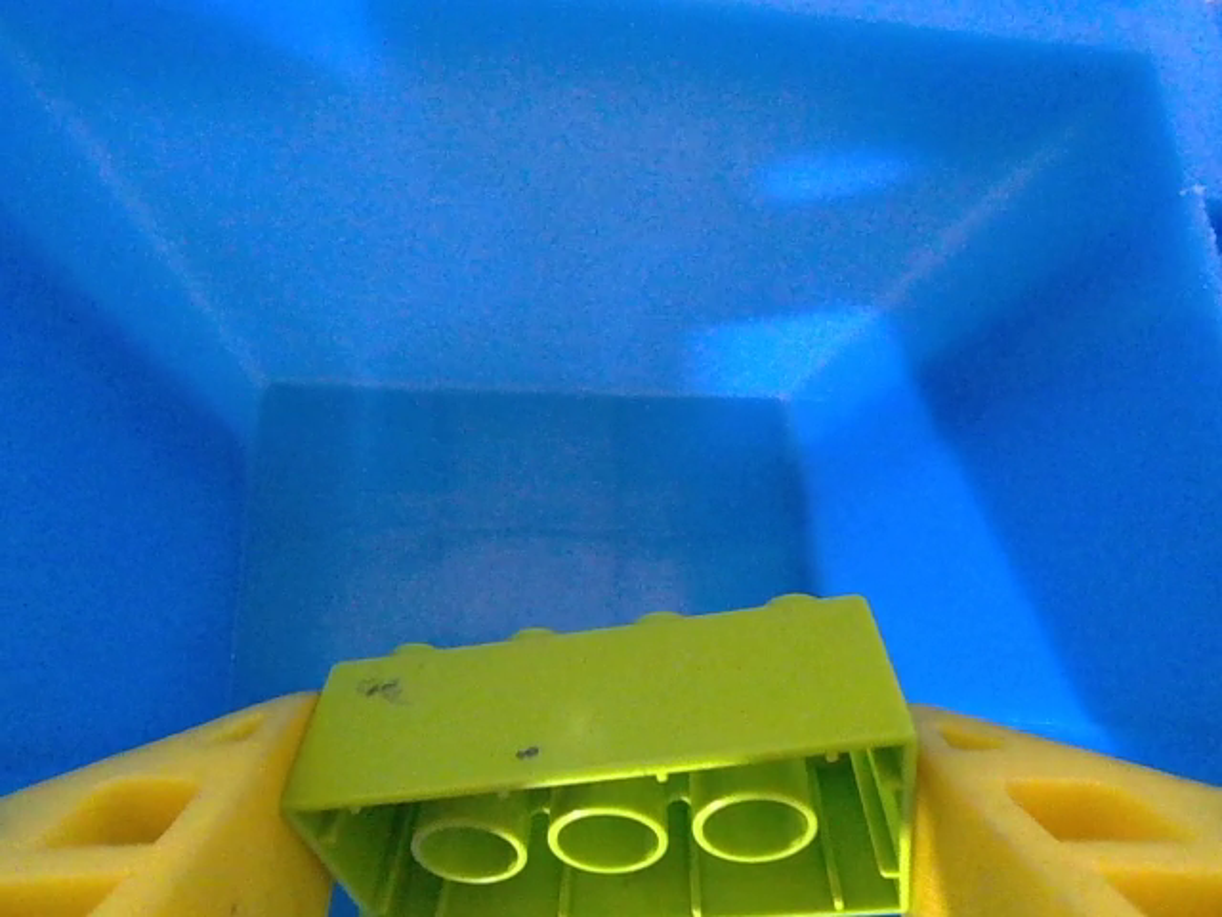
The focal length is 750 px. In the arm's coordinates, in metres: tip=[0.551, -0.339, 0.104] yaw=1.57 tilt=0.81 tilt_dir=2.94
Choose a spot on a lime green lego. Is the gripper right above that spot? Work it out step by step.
Lime green lego: pixel (611, 736)
Where the gripper would land: (606, 744)
Error right in the picture ≈ -0.003 m
Error up in the picture ≈ 0.001 m
Picture right, in the arm's axes = (cos(yaw), sin(yaw)) = (cos(1.57), sin(1.57)) = (0.001, 1.000)
Picture up, in the arm's axes = (-sin(yaw), cos(yaw)) = (-1.000, 0.001)
Move = error right × picture right + error up × picture up = -0.003 × (0.001, 1.000) + 0.001 × (-1.000, 0.001) = (-0.001, -0.003) m
Target = tip + move = (0.551, -0.339) + (-0.001, -0.003) = (0.550, -0.342) m
Distance to move = √((-0.001)² + (-0.003)²) = 0.003 m
Lined up (within 0.02 m)? 0.003 < 0.02, so yes
